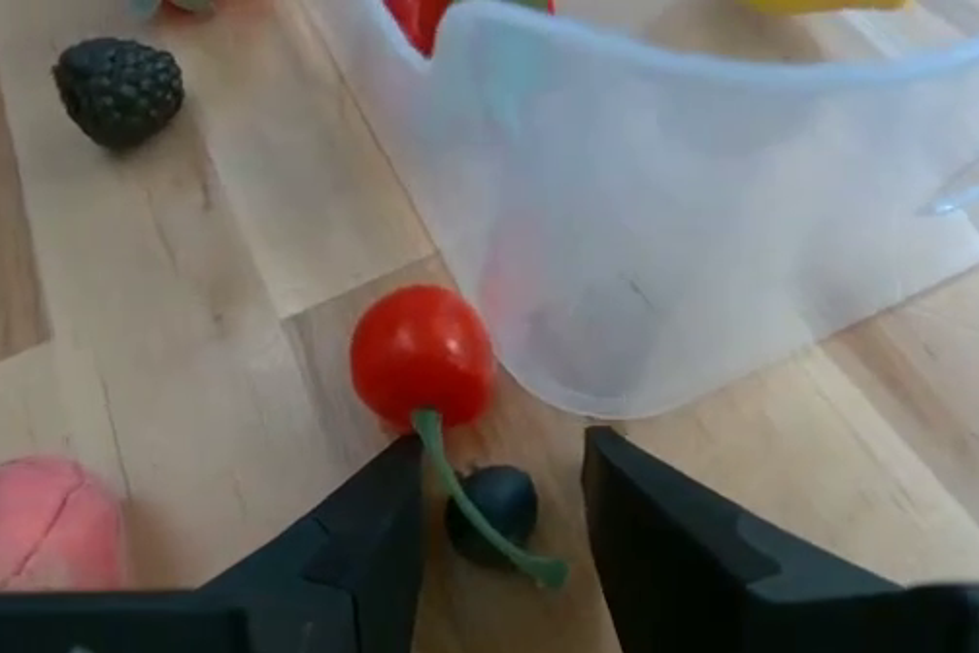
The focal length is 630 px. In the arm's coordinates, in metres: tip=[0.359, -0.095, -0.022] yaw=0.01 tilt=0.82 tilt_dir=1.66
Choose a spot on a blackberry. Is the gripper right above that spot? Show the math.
Blackberry: pixel (119, 88)
Spot straight below the gripper: (509, 460)
Error right in the picture ≈ -0.083 m
Error up in the picture ≈ 0.082 m
Picture right, in the arm's axes = (cos(yaw), sin(yaw)) = (cos(0.01), sin(0.01)) = (1.000, 0.010)
Picture up, in the arm's axes = (-sin(yaw), cos(yaw)) = (-0.010, 1.000)
Move = error right × picture right + error up × picture up = -0.083 × (1.000, 0.010) + 0.082 × (-0.010, 1.000) = (-0.084, 0.081) m
Target = tip + move = (0.359, -0.095) + (-0.084, 0.081) = (0.275, -0.014) m
Length of the move = √((-0.084)² + 0.081²) = 0.117 m
Lined up (within 0.02 m)? 0.117 ≥ 0.02, so no
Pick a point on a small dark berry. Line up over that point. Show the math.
Small dark berry: pixel (494, 500)
Spot straight below the gripper: (509, 460)
Error right in the picture ≈ -0.002 m
Error up in the picture ≈ -0.008 m
Picture right, in the arm's axes = (cos(yaw), sin(yaw)) = (cos(0.01), sin(0.01)) = (1.000, 0.010)
Picture up, in the arm's axes = (-sin(yaw), cos(yaw)) = (-0.010, 1.000)
Move = error right × picture right + error up × picture up = -0.002 × (1.000, 0.010) + (-0.008) × (-0.010, 1.000) = (-0.002, -0.008) m
Target = tip + move = (0.359, -0.095) + (-0.002, -0.008) = (0.357, -0.103) m
Length of the move = √((-0.002)² + (-0.008)²) = 0.008 m
Lined up already (within 0.02 m)? 0.008 < 0.02, so yes
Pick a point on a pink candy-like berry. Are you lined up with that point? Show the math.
Pink candy-like berry: pixel (37, 525)
Spot straight below the gripper: (509, 460)
Error right in the picture ≈ -0.067 m
Error up in the picture ≈ -0.015 m
Picture right, in the arm's axes = (cos(yaw), sin(yaw)) = (cos(0.01), sin(0.01)) = (1.000, 0.010)
Picture up, in the arm's axes = (-sin(yaw), cos(yaw)) = (-0.010, 1.000)
Move = error right × picture right + error up × picture up = -0.067 × (1.000, 0.010) + (-0.015) × (-0.010, 1.000) = (-0.067, -0.016) m
Target = tip + move = (0.359, -0.095) + (-0.067, -0.016) = (0.292, -0.111) m
Length of the move = √((-0.067)² + (-0.016)²) = 0.069 m
Lined up (within 0.02 m)? 0.069 ≥ 0.02, so no
